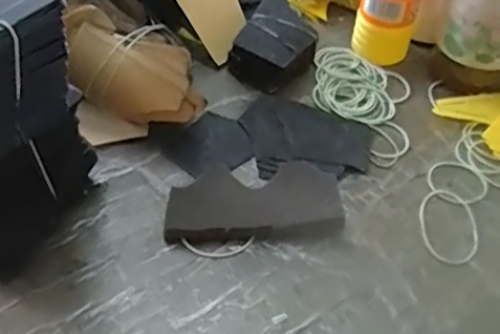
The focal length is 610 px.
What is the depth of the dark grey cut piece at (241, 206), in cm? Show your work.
Opposite edges: (166, 207), (341, 198)
Physical span ≈ 12.9 cm
Span in the image = √((341 − 166)² + (207 − 198)²) = 175 px
Distance = focal length × physical span / span in the image = 610 × 12.9 / 175 = 45.0 cm
